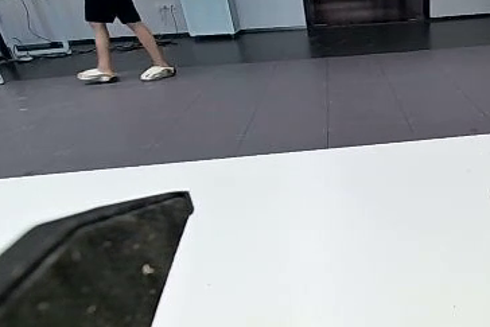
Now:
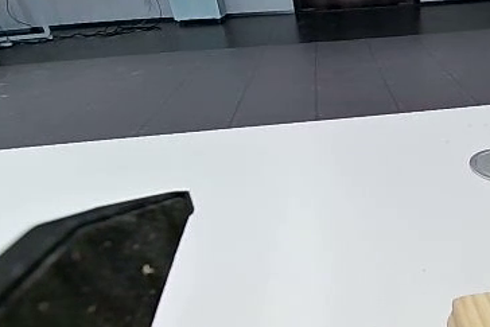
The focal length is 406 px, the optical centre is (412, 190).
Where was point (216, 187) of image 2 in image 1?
[245, 216]
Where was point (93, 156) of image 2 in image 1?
[125, 182]
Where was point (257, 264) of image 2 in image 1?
[291, 296]
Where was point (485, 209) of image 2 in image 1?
out of view
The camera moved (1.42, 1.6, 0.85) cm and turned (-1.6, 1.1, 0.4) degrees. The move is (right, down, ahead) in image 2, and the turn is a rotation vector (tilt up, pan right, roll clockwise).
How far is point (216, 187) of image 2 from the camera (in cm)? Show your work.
Same point in image 1: (245, 216)
Lens distortion: small
With the camera's turn undone = (245, 216) rotated by (1.6, -1.1, -0.4) degrees = (236, 206)
Disparity in x = 236 - 216 = 20 px
Pixels from centre = 236 - 412 = -176 px
Depth = (focal length · move right - pixels from centre · move ahead) / disparity = (406 · 1.42 - (-176) · 0.85) / 20 = (576.52 - (-149.6)) / 20 = 726.12 / 20 = 36.3 cm
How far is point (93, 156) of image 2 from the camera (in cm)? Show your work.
Same point in image 1: (125, 182)
Lens distortion: small
With the camera's turn undone = (125, 182) rotated by (1.6, -1.1, -0.4) degrees = (113, 173)
Disparity in x = 113 - 93 = 20 px
Pixels from centre = 113 - 412 = -299 px
Depth = (focal length · move right - pixels from centre · move ahead) / disparity = (406 · 1.42 - (-299) · 0.85) / 20 = (576.52 - (-254.15)) / 20 = 830.67 / 20 = 41.5 cm
